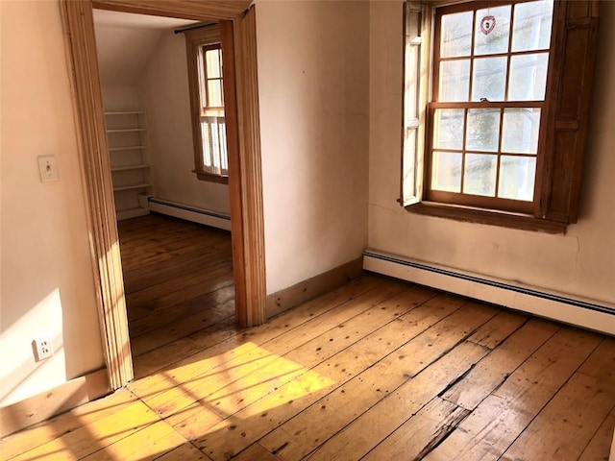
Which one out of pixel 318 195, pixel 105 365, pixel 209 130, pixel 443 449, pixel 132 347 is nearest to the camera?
pixel 443 449

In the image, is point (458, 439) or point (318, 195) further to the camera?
point (318, 195)

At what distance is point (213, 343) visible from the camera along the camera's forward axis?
322 centimetres

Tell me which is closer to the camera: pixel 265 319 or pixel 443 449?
pixel 443 449

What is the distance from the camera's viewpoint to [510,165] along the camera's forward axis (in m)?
3.41

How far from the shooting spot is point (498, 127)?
11.2 ft

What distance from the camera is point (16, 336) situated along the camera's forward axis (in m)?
2.32

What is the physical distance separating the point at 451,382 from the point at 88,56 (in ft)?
8.12

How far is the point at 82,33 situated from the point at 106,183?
0.70 metres

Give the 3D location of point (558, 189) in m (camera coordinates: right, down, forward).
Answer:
(1.57, -0.26, 3.11)

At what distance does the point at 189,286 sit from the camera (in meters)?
4.20

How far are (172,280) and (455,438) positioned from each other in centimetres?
283

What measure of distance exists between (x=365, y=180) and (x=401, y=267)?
78 cm

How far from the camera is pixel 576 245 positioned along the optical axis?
10.5ft

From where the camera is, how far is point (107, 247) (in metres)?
2.52

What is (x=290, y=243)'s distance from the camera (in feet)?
11.9

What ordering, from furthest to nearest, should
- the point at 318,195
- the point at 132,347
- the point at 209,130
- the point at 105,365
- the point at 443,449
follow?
the point at 209,130 → the point at 318,195 → the point at 132,347 → the point at 105,365 → the point at 443,449

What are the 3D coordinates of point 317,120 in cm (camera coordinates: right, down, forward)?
(7, -80, 363)

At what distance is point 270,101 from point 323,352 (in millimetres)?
1653

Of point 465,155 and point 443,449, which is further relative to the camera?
point 465,155

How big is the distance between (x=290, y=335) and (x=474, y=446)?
1.41 meters

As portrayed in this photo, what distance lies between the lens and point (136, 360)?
3.02 metres

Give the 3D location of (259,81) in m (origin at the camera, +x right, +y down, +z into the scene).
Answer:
(-0.30, -0.95, 3.17)
